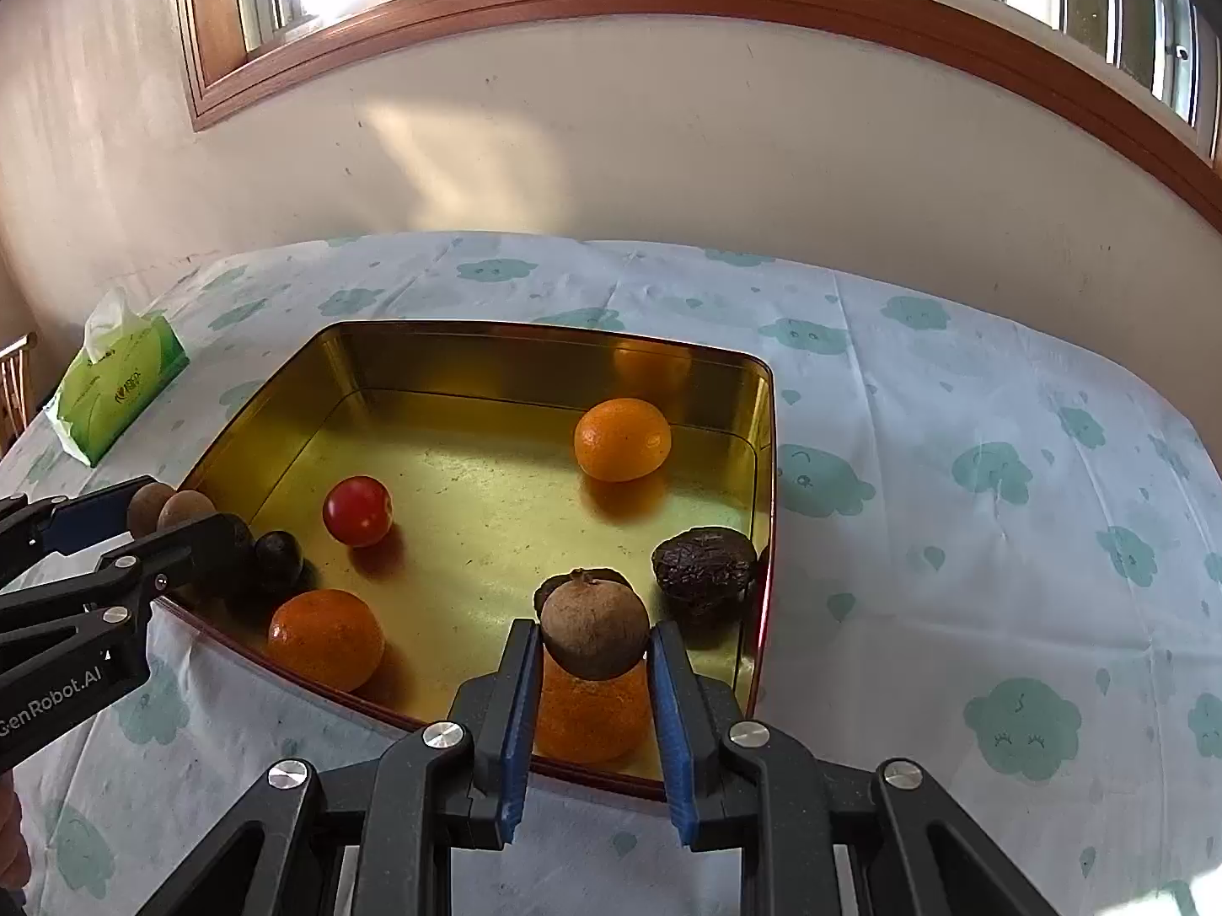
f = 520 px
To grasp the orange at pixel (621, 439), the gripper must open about four centimetres.
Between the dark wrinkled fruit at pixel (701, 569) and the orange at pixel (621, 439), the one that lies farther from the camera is the orange.
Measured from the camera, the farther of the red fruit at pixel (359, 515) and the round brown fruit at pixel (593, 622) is the red fruit.
